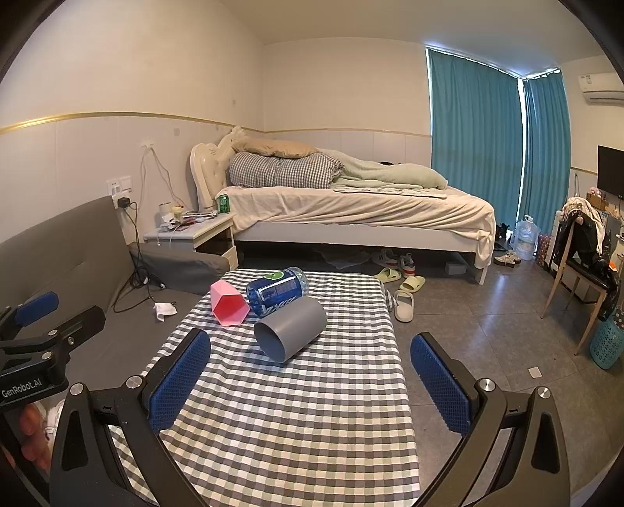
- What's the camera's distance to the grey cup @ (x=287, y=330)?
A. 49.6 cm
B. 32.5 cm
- B
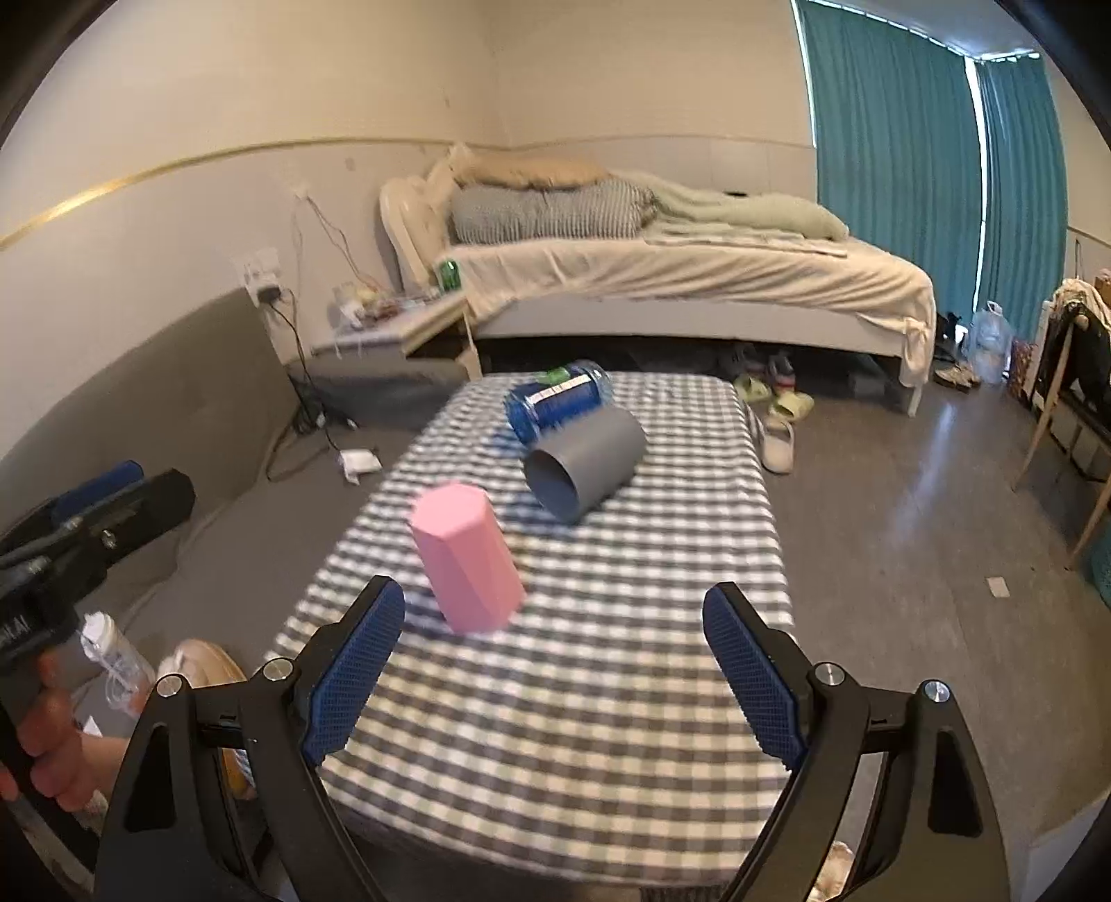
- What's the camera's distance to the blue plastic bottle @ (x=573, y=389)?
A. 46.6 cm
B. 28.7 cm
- A
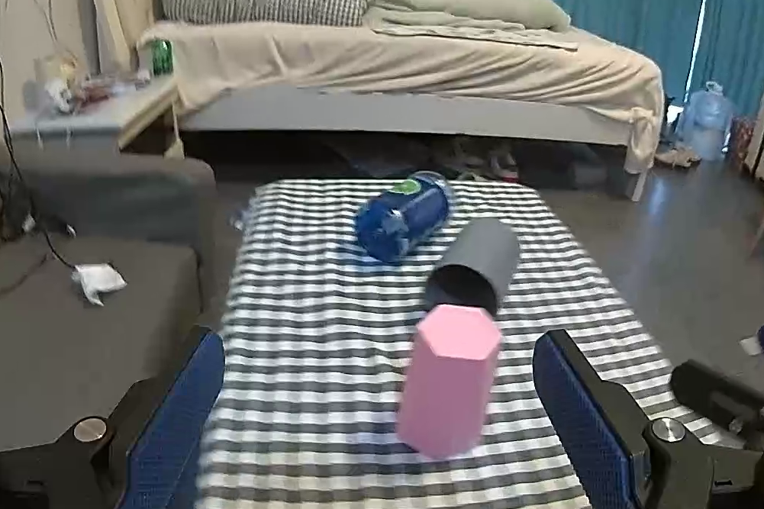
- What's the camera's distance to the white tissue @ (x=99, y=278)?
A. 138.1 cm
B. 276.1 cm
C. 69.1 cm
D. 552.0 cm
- C
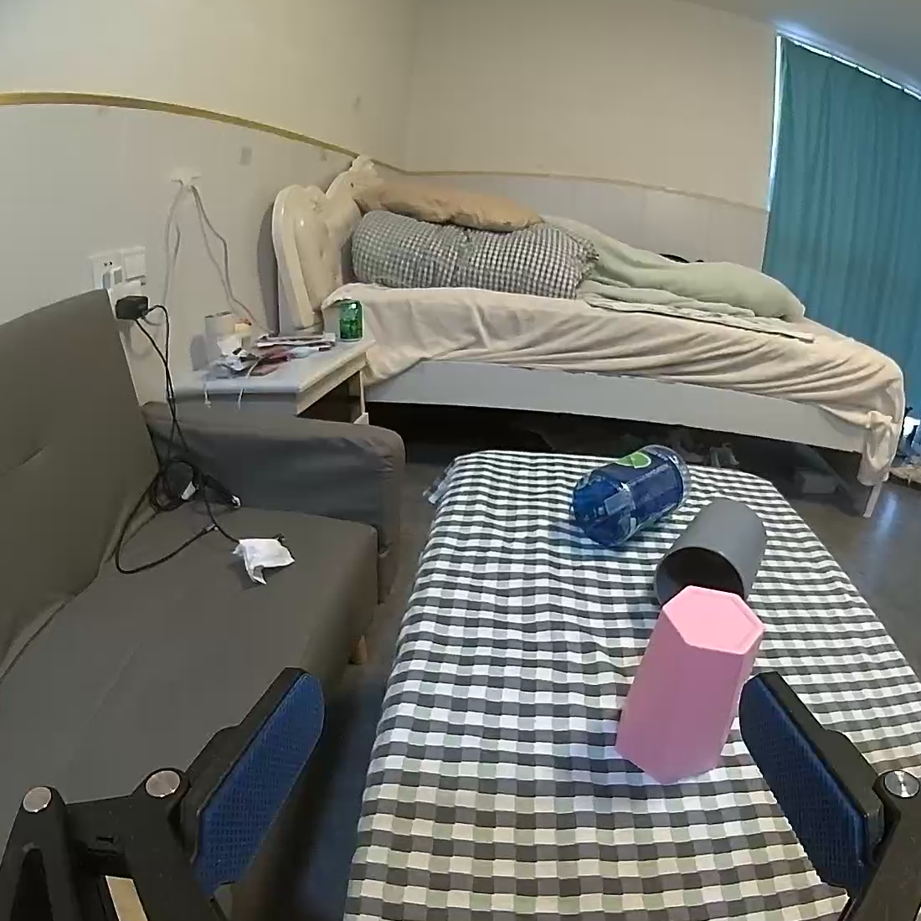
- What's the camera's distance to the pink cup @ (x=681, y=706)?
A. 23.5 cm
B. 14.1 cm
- A
